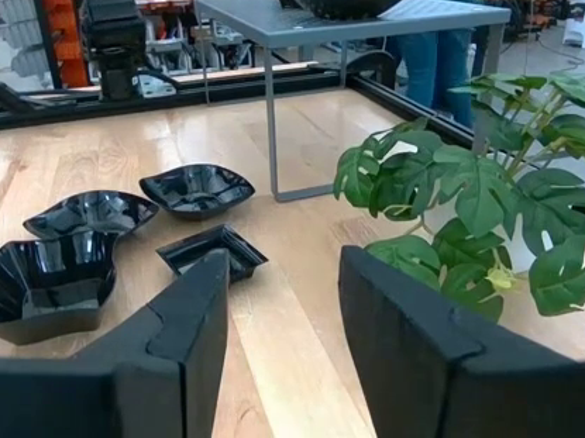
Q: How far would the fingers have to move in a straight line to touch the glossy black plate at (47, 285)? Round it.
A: roughly 0.27 meters
